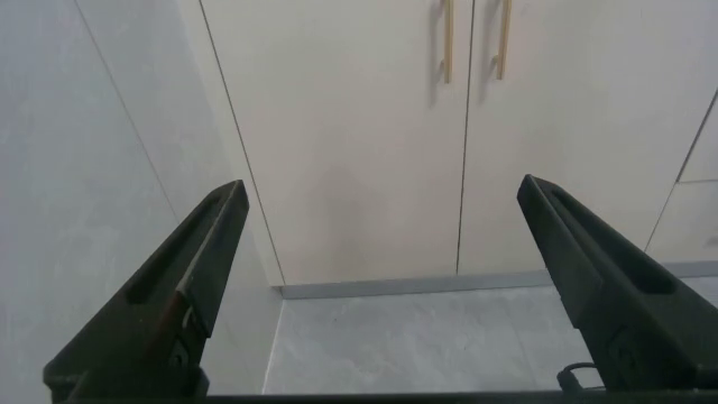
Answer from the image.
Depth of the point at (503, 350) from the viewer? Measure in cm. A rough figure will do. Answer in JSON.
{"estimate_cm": 79}

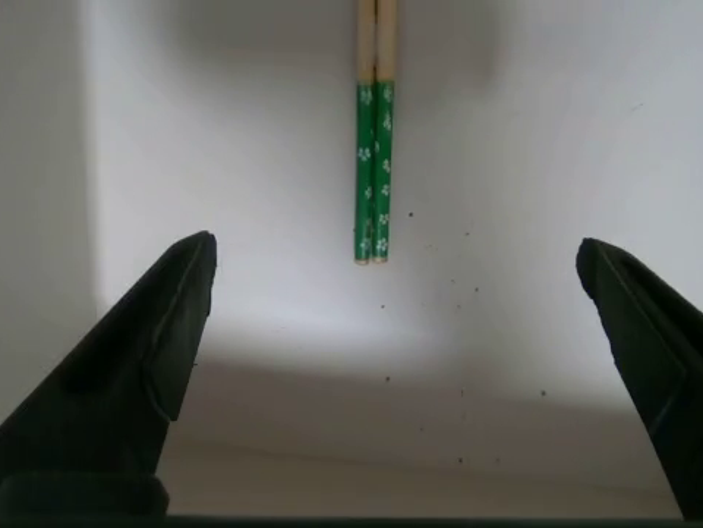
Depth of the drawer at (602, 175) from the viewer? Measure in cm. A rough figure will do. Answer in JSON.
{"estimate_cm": 20}

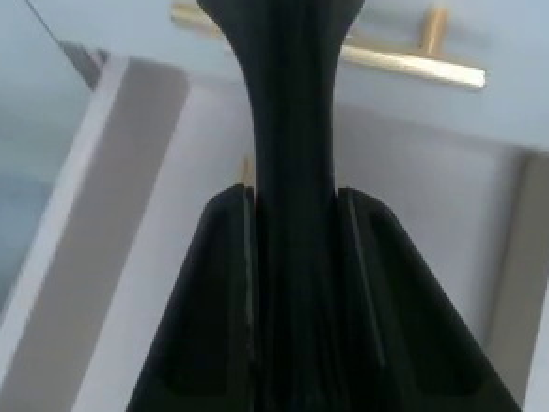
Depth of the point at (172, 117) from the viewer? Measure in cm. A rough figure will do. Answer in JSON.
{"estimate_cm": 57}

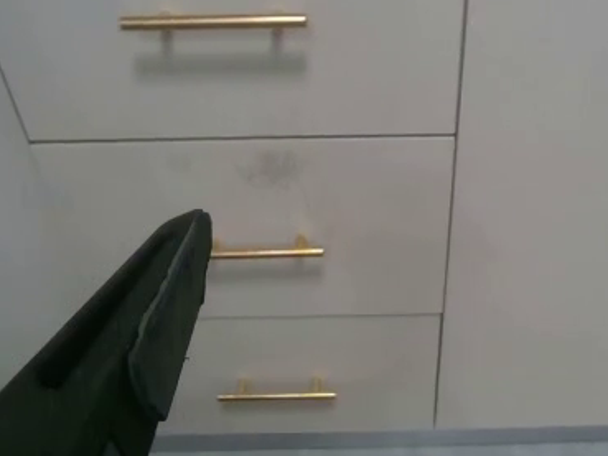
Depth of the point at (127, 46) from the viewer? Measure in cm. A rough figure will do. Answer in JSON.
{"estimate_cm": 48}

